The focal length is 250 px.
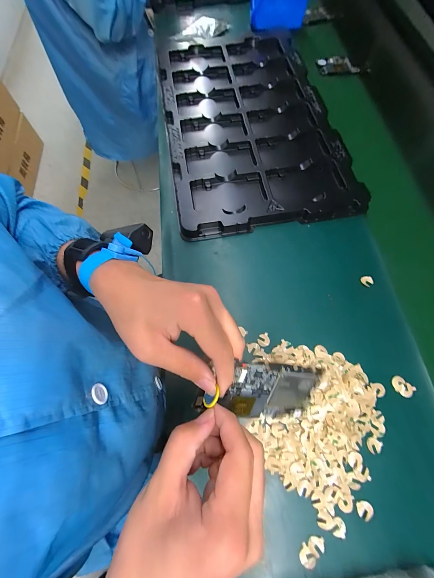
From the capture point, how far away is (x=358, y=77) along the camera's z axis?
585mm

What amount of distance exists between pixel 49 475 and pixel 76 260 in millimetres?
180

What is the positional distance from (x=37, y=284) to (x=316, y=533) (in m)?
0.40

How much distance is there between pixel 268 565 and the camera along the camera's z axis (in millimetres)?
274

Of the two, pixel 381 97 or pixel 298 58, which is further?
pixel 381 97

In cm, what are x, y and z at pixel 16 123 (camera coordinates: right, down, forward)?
(-95.6, -79.1, 117.9)

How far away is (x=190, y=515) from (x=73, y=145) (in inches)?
75.14

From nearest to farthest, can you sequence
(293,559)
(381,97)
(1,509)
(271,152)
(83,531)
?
(1,509), (83,531), (293,559), (271,152), (381,97)

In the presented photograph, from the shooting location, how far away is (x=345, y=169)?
45.3 cm

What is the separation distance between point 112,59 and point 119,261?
0.91 m

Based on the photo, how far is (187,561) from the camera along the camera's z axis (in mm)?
139

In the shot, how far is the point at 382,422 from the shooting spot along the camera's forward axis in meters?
0.32

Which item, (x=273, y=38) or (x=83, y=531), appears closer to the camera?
(x=83, y=531)

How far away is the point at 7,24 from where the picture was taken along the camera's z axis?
111.7 centimetres

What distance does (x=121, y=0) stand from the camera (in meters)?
0.64

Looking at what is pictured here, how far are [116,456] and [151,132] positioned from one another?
46.12 inches

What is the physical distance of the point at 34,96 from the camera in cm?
138.9

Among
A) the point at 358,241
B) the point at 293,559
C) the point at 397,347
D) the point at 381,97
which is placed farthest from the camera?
the point at 381,97

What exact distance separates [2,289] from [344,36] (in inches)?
34.08

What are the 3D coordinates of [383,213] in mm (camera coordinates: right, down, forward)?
(581, -264, 864)

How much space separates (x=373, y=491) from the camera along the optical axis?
294mm

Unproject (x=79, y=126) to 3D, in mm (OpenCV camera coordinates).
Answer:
(-822, -968, 1471)
